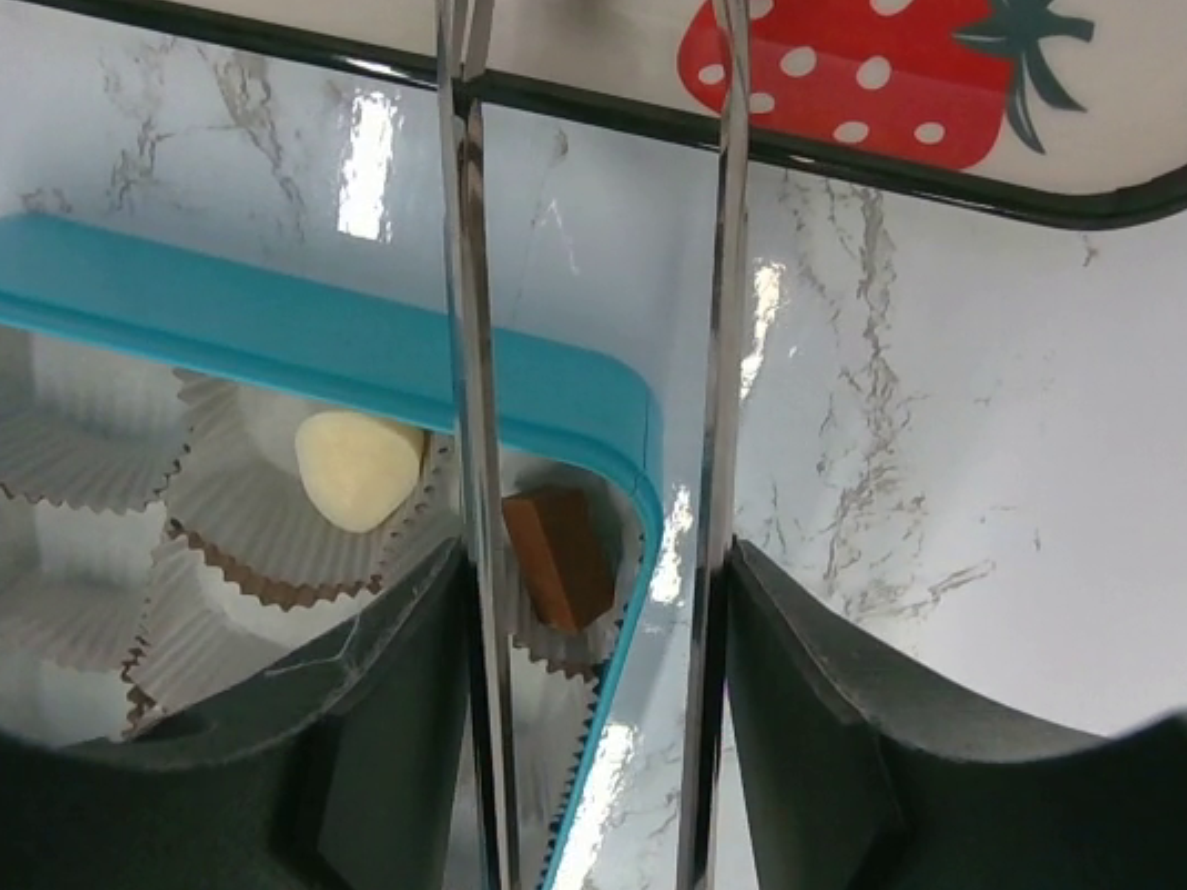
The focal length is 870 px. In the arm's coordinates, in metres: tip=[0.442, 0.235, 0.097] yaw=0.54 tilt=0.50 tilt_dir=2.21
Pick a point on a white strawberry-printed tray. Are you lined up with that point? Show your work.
White strawberry-printed tray: pixel (1077, 63)
Spot straight below the gripper: (602, 496)
Gap right in the picture ≈ 0.100 m
Gap up in the picture ≈ 0.081 m
Picture right, in the arm's axes = (cos(yaw), sin(yaw)) = (cos(0.54), sin(0.54)) = (0.858, 0.514)
Picture up, in the arm's axes = (-sin(yaw), cos(yaw)) = (-0.514, 0.858)
Move = gap right × picture right + gap up × picture up = 0.100 × (0.858, 0.514) + 0.081 × (-0.514, 0.858) = (0.044, 0.121) m
Goal = tip + move = (0.442, 0.235) + (0.044, 0.121) = (0.486, 0.356) m
Length of the move = √(0.044² + 0.121²) = 0.129 m
Lined up (within 0.02 m)? 0.129 ≥ 0.02, so no
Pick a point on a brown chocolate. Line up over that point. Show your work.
Brown chocolate: pixel (558, 551)
Spot straight below the gripper: (602, 496)
Gap right in the picture ≈ -0.012 m
Gap up in the picture ≈ -0.030 m
Picture right, in the arm's axes = (cos(yaw), sin(yaw)) = (cos(0.54), sin(0.54)) = (0.858, 0.514)
Picture up, in the arm's axes = (-sin(yaw), cos(yaw)) = (-0.514, 0.858)
Move = gap right × picture right + gap up × picture up = -0.012 × (0.858, 0.514) + (-0.030) × (-0.514, 0.858) = (0.005, -0.032) m
Goal = tip + move = (0.442, 0.235) + (0.005, -0.032) = (0.447, 0.203) m
Length of the move = √(0.005² + (-0.032)²) = 0.032 m
Lined up to begin with (within 0.02 m)? 0.032 ≥ 0.02, so no
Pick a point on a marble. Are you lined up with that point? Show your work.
Marble: pixel (1032, 445)
Spot straight below the gripper: (602, 496)
Gap right in the picture ≈ 0.109 m
Gap up in the picture ≈ -0.009 m (measured parallel to the ground, though from here the point appears above the landing spot)
Picture right, in the arm's axes = (cos(yaw), sin(yaw)) = (cos(0.54), sin(0.54)) = (0.858, 0.514)
Picture up, in the arm's axes = (-sin(yaw), cos(yaw)) = (-0.514, 0.858)
Move = gap right × picture right + gap up × picture up = 0.109 × (0.858, 0.514) + (-0.009) × (-0.514, 0.858) = (0.098, 0.048) m
Goal = tip + move = (0.442, 0.235) + (0.098, 0.048) = (0.540, 0.283) m
Length of the move = √(0.098² + 0.048²) = 0.109 m
Lined up (within 0.02 m)? 0.109 ≥ 0.02, so no
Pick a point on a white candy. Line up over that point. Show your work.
White candy: pixel (360, 462)
Spot straight below the gripper: (602, 496)
Gap right in the picture ≈ -0.061 m
Gap up in the picture ≈ -0.010 m (measured parallel to the ground, though from here the point appears above the landing spot)
Picture right, in the arm's axes = (cos(yaw), sin(yaw)) = (cos(0.54), sin(0.54)) = (0.858, 0.514)
Picture up, in the arm's axes = (-sin(yaw), cos(yaw)) = (-0.514, 0.858)
Move = gap right × picture right + gap up × picture up = -0.061 × (0.858, 0.514) + (-0.010) × (-0.514, 0.858) = (-0.047, -0.040) m
Goal = tip + move = (0.442, 0.235) + (-0.047, -0.040) = (0.395, 0.195) m
Length of the move = √((-0.047)² + (-0.040)²) = 0.062 m
Lined up to begin with (within 0.02 m)? 0.062 ≥ 0.02, so no
